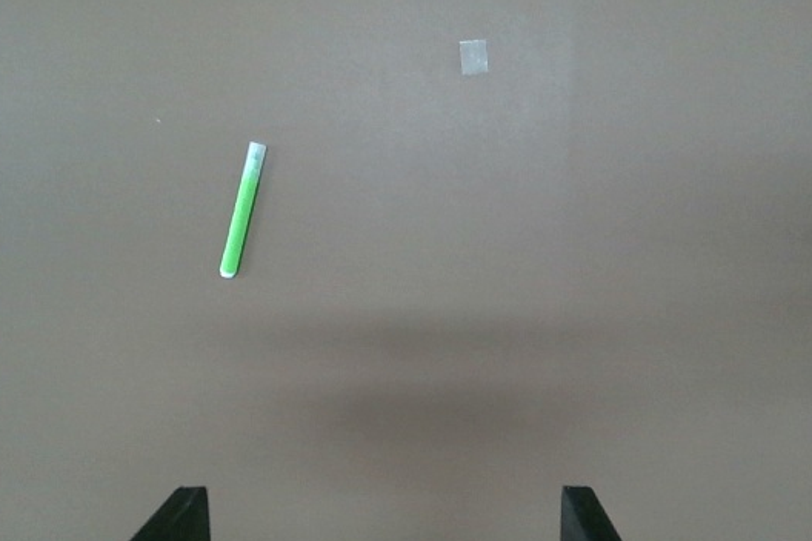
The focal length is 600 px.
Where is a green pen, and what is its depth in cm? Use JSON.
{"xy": [257, 151], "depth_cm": 55.6}
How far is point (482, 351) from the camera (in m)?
0.582
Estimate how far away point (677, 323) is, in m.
0.573
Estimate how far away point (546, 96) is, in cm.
54.7
